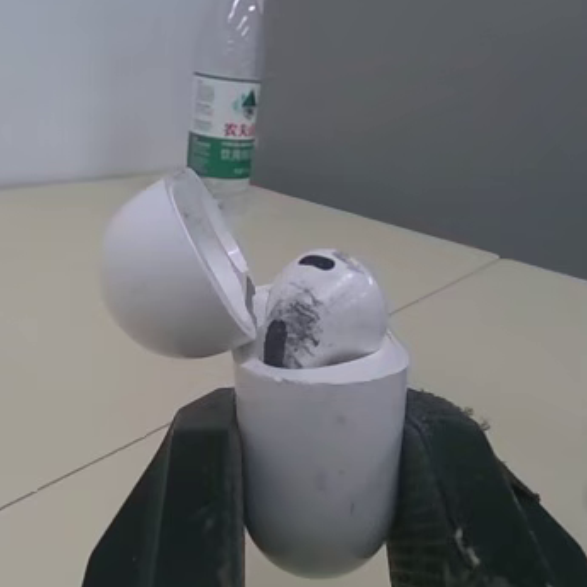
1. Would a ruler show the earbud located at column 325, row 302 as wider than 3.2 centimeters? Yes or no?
No.
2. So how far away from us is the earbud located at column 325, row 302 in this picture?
2.9 inches.
